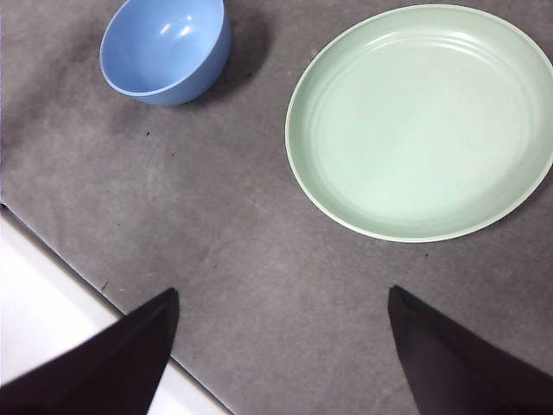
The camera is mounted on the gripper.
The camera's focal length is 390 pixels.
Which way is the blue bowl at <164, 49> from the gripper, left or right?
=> Left for the blue bowl at <164, 49>.
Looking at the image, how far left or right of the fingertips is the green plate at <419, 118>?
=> Roughly 0.111 m to the right for the green plate at <419, 118>.
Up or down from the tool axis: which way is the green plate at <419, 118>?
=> In the end effector's frame, the vertical direction toward the green plate at <419, 118> is up.
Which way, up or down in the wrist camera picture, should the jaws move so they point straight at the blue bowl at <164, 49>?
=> Camera frame says up.
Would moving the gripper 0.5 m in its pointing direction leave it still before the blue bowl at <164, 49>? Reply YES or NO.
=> NO
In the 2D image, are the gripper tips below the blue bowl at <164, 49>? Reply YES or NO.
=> YES.
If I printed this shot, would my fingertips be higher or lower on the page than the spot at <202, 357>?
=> The fingertips are higher in the shot.
